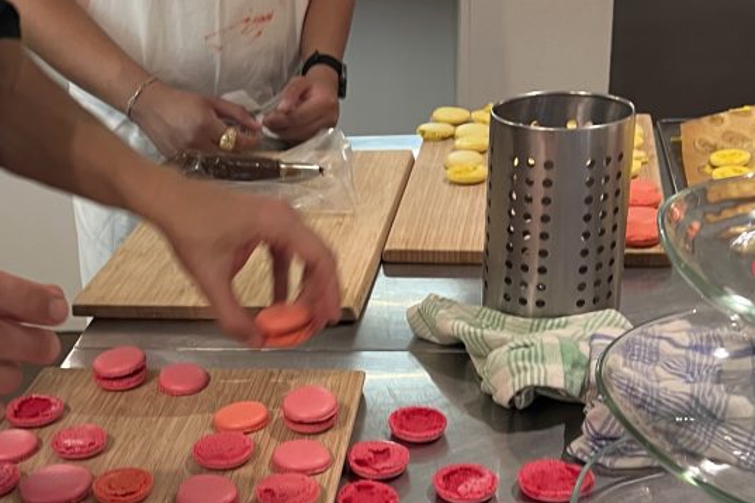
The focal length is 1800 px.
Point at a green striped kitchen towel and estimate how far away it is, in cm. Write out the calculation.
Location: (519, 346)
Opposite edges: (407, 321), (589, 363)
Span in pixels = √((589 − 407)² + (363 − 321)²) = 187 px
Real span ≈ 13.5 cm
Depth = focal length × real span ÷ span in pixels = 1800 × 13.5 ÷ 187 = 129.9 cm
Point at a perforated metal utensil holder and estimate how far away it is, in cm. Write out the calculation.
Location: (558, 204)
Opposite edges: (544, 316), (570, 92)
Span in pixels = √((570 − 544)² + (316 − 92)²) = 226 px
Real span ≈ 16.9 cm
Depth = focal length × real span ÷ span in pixels = 1800 × 16.9 ÷ 226 = 134.6 cm
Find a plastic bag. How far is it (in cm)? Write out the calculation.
Location: (315, 187)
Opposite edges: (179, 166), (352, 169)
Span in pixels = √((352 − 179)² + (169 − 166)²) = 173 px
Real span ≈ 16.1 cm
Depth = focal length × real span ÷ span in pixels = 1800 × 16.1 ÷ 173 = 167.5 cm
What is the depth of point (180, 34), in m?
1.85
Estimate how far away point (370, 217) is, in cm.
162.1
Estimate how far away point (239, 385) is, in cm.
132.4
